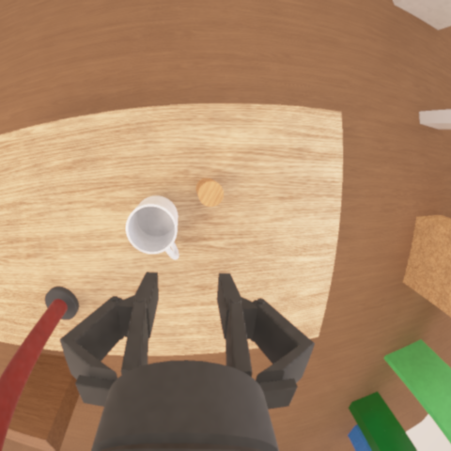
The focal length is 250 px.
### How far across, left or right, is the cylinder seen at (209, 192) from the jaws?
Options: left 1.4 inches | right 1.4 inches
right 1.4 inches

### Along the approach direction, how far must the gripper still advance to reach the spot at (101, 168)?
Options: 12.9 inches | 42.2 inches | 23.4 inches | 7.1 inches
12.9 inches

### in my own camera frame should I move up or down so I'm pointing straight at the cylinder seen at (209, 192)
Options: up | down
up

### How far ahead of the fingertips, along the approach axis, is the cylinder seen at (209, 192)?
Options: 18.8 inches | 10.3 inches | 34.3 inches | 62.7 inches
10.3 inches

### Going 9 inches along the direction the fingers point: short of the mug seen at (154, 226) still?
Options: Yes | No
Yes

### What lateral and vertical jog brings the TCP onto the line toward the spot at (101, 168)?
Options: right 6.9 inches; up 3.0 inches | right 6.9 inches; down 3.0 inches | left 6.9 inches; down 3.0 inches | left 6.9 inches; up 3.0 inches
left 6.9 inches; up 3.0 inches

